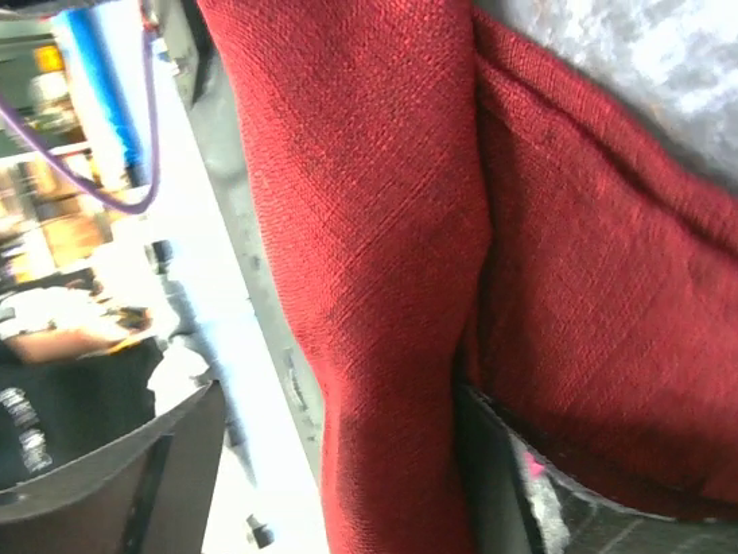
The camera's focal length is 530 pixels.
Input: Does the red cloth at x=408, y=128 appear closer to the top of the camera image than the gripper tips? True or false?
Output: True.
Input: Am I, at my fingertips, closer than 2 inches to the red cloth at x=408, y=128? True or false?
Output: False.
